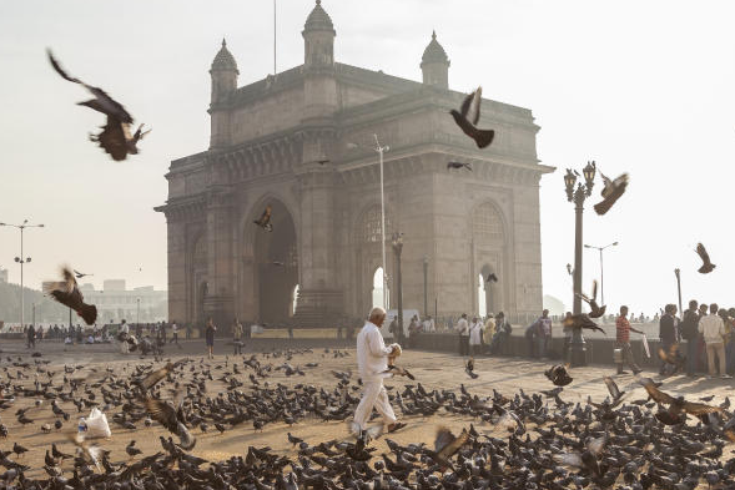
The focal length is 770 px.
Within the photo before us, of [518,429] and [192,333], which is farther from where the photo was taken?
[192,333]

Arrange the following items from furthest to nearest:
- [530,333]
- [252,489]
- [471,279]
[471,279] → [530,333] → [252,489]

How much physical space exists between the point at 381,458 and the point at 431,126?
3508 cm

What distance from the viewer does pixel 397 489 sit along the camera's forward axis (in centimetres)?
610

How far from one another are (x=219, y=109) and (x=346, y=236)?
15287 millimetres

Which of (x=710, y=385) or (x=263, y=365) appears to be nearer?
(x=710, y=385)

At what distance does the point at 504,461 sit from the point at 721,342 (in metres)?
12.0

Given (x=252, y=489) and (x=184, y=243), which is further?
(x=184, y=243)

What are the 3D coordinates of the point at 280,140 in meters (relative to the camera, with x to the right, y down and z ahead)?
(-5.56, -6.66, 48.64)

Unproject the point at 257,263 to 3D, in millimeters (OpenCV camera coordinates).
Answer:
(-7731, 1309, 53628)

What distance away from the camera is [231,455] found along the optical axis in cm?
885

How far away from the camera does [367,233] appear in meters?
46.3

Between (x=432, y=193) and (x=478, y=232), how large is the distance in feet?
14.5

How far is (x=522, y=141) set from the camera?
47.6m

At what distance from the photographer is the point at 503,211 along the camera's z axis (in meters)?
45.7

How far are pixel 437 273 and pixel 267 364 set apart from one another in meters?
20.4

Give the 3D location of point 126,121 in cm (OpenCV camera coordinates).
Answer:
(-173, -89, 548)

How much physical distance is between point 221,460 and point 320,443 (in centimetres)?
118

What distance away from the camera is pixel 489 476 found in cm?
662

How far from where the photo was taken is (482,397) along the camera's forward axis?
13.9 meters

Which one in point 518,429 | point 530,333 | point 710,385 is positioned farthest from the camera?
point 530,333

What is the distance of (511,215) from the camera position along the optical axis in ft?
151

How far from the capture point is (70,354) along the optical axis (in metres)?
32.4
